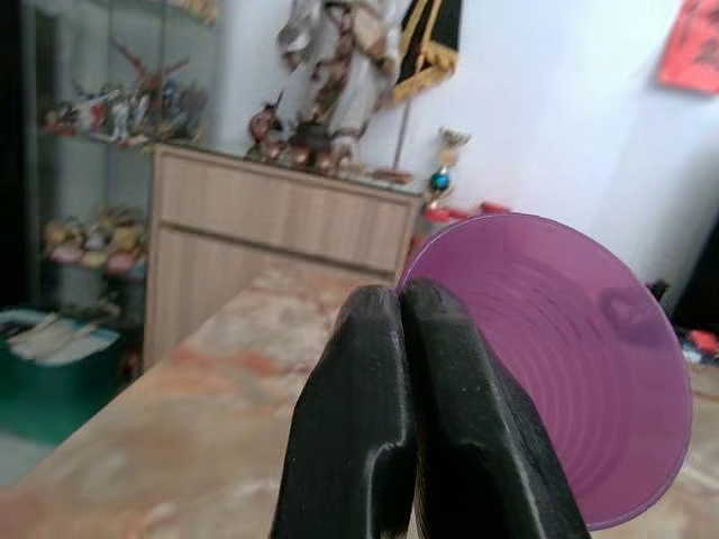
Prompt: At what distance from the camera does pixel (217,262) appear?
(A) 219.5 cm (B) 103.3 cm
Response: B

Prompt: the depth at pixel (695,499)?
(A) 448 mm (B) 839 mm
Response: A

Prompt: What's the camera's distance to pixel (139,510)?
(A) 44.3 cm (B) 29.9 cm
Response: B

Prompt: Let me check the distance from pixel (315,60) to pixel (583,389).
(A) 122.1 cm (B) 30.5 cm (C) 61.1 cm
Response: A

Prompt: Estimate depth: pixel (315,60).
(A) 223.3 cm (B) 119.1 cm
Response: B

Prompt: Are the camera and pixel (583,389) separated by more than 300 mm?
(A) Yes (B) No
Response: B

